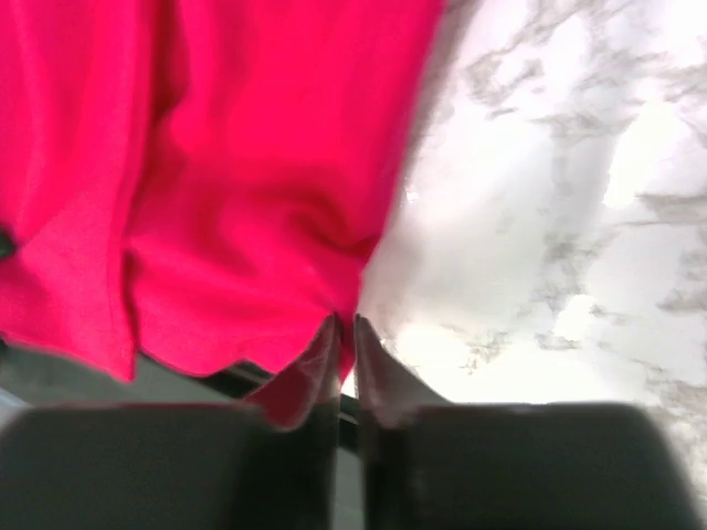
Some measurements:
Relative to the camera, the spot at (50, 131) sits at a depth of 7.2 inches.
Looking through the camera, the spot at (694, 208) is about 4.5 inches away.
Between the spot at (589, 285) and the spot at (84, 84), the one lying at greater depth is the spot at (84, 84).
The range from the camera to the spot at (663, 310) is 5.0 inches.
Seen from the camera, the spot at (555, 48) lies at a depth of 4.5 inches.
